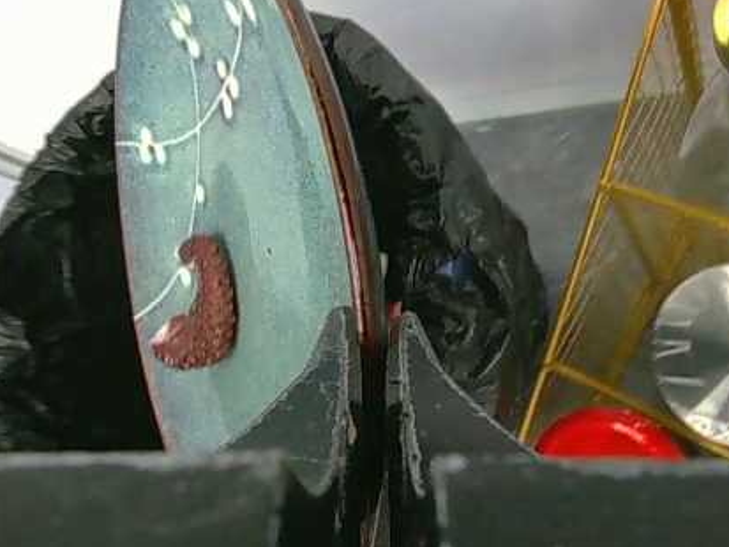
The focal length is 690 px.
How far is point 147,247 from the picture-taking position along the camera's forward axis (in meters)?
0.28

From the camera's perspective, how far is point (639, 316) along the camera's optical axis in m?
0.41

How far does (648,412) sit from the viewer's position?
283 millimetres

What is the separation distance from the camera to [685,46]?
28.1 centimetres

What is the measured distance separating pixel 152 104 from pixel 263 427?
19.1cm

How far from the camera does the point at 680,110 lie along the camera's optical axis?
309 millimetres

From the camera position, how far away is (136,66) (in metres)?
0.25

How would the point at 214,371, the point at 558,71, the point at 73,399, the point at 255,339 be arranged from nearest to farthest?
1. the point at 255,339
2. the point at 214,371
3. the point at 73,399
4. the point at 558,71

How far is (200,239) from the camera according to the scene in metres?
0.24

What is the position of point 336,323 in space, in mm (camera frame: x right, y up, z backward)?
(-5, -10, -135)

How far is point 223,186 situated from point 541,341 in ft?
0.50

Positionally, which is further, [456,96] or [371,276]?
[456,96]

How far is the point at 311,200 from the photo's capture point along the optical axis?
16.4cm

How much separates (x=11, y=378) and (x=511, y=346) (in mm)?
239

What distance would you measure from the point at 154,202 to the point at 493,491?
254 millimetres

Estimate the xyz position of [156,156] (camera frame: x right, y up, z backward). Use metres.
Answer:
(-0.078, 0.044, -0.259)

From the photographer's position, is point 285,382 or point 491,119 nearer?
point 285,382

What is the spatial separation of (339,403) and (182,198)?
0.17 meters

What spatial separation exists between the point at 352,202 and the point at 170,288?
0.538 feet

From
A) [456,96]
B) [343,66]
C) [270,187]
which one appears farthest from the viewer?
[456,96]

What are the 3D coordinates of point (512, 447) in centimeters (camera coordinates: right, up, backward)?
(1.8, -2.0, -8.2)

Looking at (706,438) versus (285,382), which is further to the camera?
(706,438)

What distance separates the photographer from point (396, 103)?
9.55 inches
